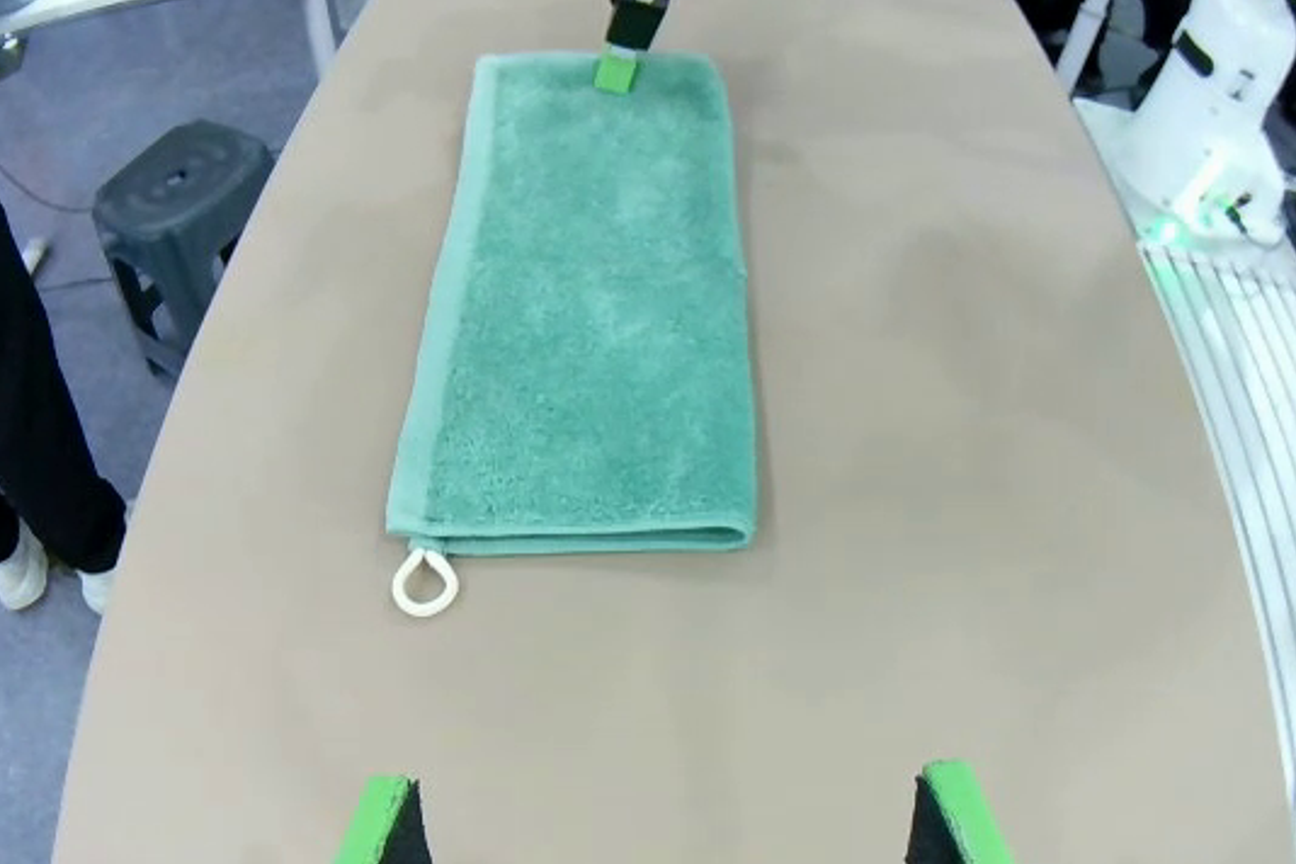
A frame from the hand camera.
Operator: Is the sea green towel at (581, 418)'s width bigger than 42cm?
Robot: No
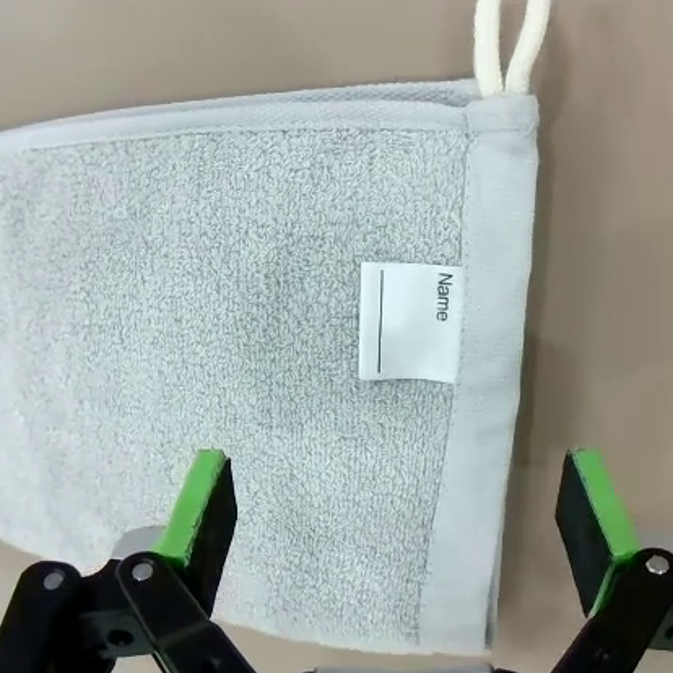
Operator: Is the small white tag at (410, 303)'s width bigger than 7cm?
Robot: No
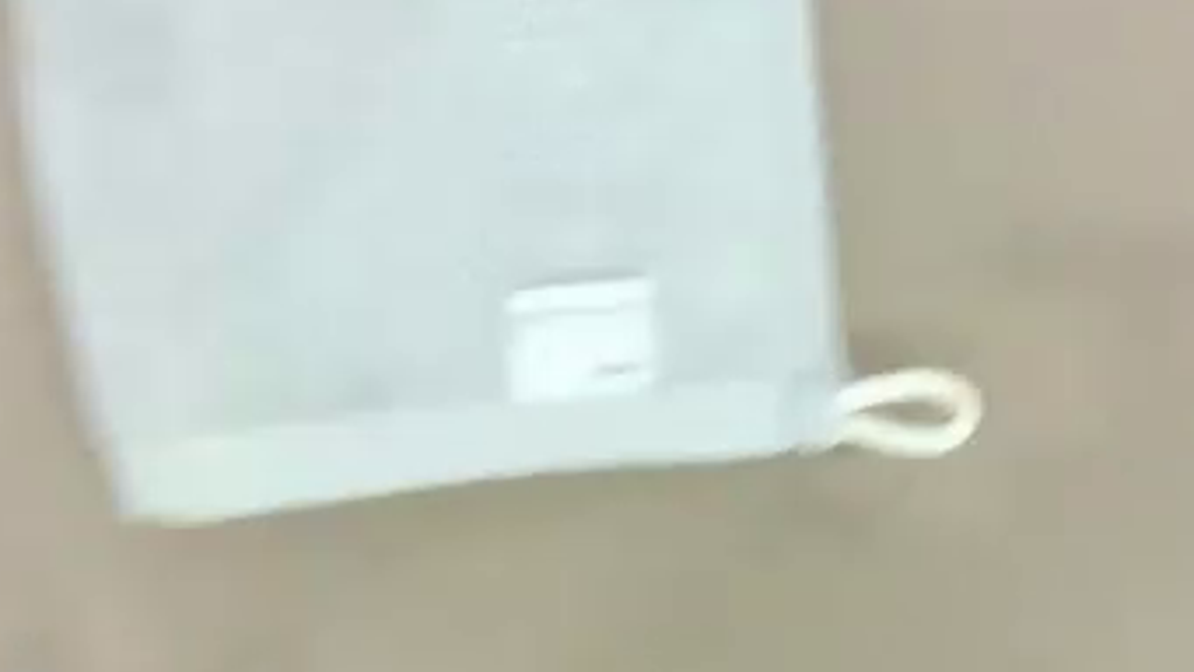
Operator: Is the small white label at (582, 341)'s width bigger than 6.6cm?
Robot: No
